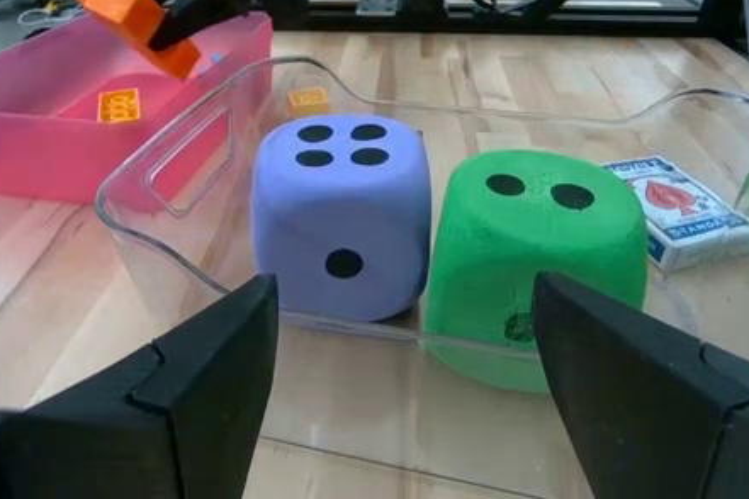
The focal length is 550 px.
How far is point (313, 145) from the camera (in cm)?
25.9
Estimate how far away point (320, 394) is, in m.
0.242
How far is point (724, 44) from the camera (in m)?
0.659
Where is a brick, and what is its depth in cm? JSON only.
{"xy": [118, 4], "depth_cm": 38.5}
